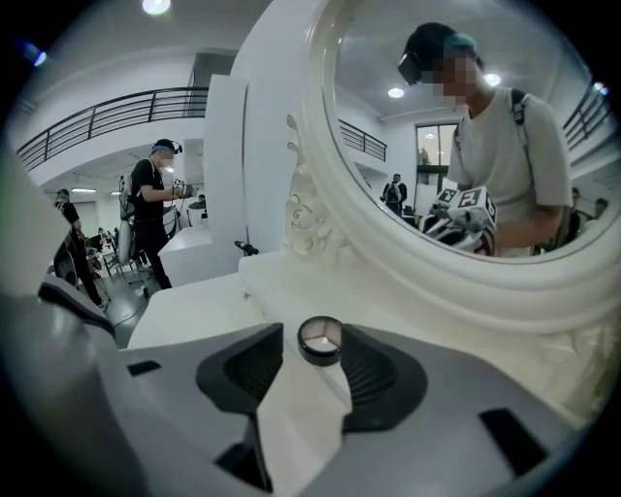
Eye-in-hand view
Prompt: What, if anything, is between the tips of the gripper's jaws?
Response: A small round object with a black rim

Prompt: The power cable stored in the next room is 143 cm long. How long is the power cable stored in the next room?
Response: 143 cm

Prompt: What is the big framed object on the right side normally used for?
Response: Looking at your reflection

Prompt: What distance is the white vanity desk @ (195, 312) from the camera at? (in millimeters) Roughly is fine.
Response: around 281 mm

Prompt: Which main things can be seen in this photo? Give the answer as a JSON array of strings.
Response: ["mirror", "white table", "gripper", "small round black-rimmed object", "people", "railing", "ceiling lights"]

